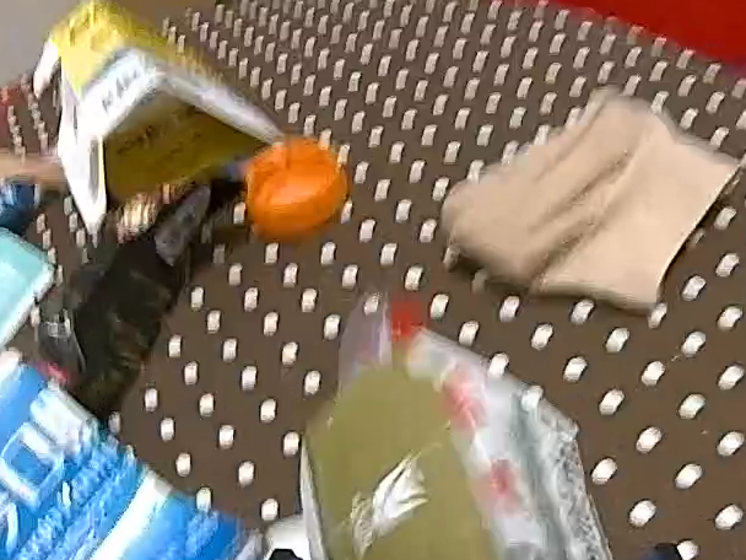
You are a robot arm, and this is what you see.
- Set the gripper width for the beige cloth at (595, 210): how wide is it in cm? Leave out the unit.
= 4.4
- From this vantage point, how far off is the beige cloth at (595, 210) in cm? Leave out the unit.
= 16.8
